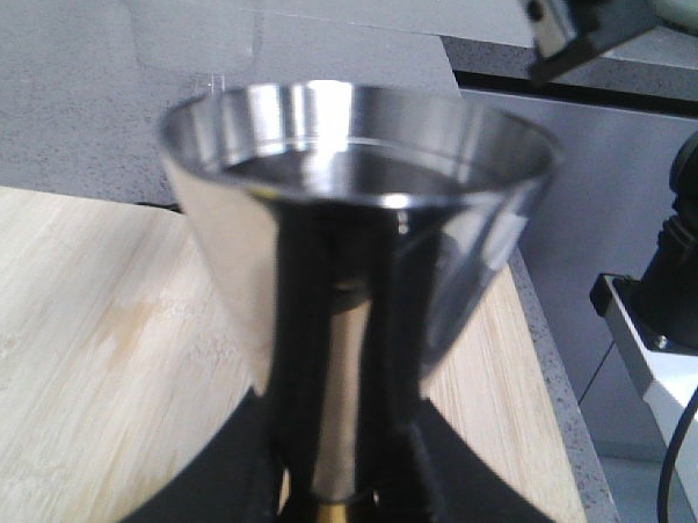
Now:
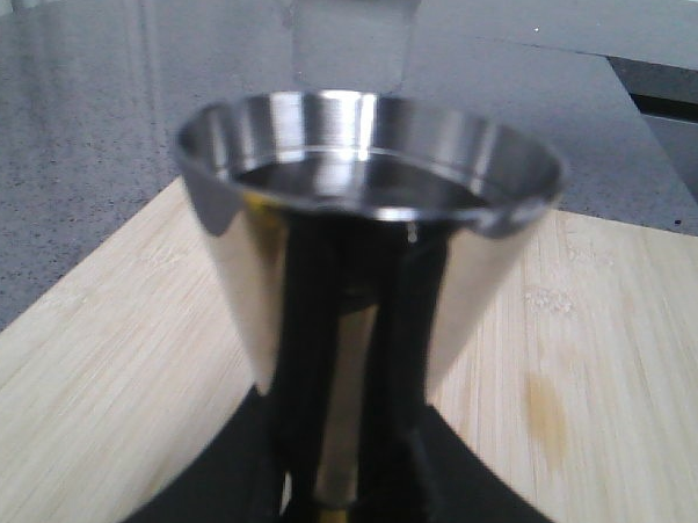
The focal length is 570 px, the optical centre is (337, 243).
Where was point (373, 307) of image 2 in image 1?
moved
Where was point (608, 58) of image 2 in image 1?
[441, 37]
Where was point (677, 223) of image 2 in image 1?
hidden
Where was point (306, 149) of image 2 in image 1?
moved
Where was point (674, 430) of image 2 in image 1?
hidden
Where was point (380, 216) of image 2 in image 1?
moved
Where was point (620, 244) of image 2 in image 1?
hidden
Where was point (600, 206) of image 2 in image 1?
hidden
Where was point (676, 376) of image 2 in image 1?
hidden
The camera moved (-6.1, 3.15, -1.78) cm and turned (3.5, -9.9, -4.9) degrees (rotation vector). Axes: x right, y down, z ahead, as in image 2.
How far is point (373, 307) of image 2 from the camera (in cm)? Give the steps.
Same point in image 1: it moved, so can't triangulate
Estimated depth: about 6.2 cm
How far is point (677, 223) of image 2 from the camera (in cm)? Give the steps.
Same point in image 1: hidden, so can't triangulate
Estimated depth: about 35.6 cm
